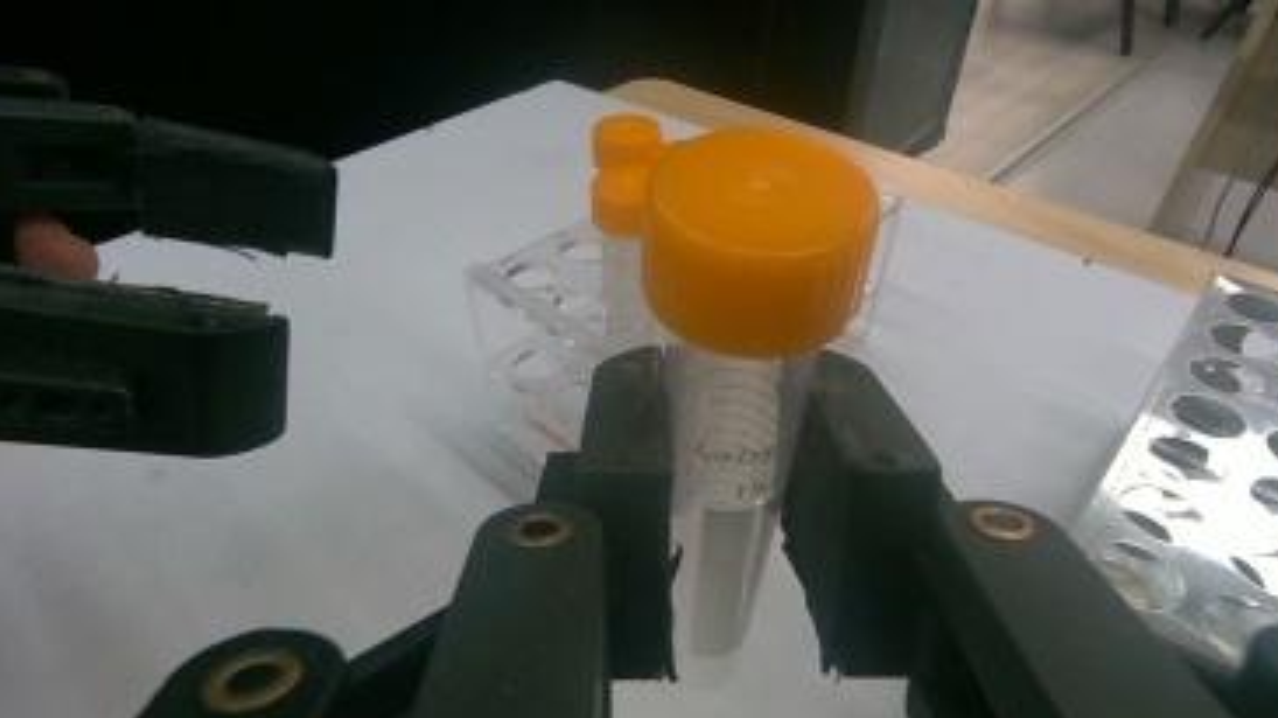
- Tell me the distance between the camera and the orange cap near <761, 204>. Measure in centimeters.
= 5.9
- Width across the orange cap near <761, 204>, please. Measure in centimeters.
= 1.8
